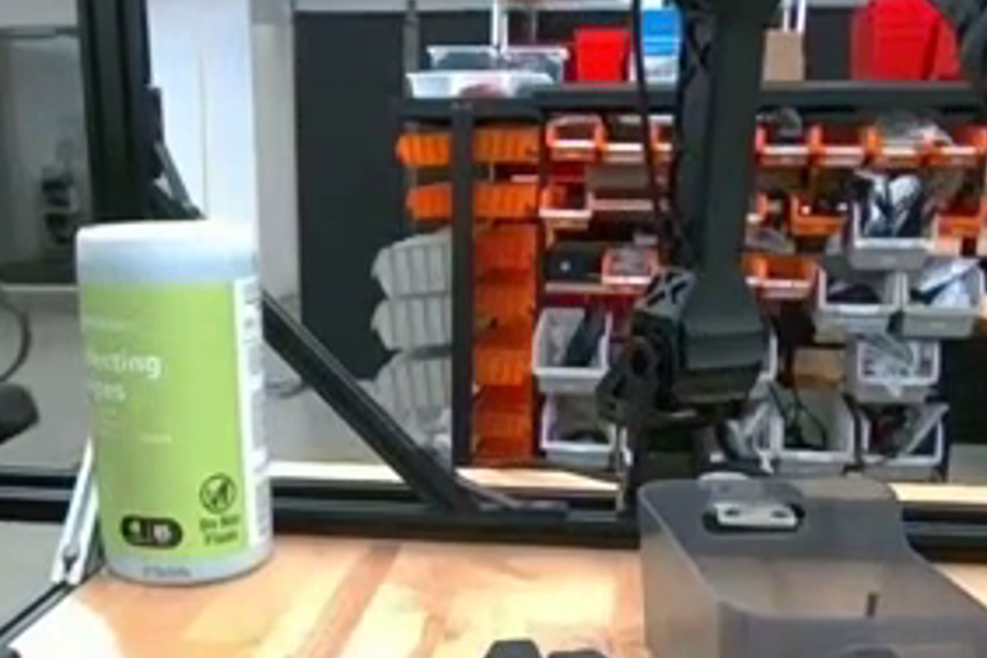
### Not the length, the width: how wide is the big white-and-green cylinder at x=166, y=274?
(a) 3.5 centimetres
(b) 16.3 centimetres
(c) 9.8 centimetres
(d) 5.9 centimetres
c

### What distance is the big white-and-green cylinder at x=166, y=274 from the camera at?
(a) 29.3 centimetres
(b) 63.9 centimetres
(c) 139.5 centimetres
b

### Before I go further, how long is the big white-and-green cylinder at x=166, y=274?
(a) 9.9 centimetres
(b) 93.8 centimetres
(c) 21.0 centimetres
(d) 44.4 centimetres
c

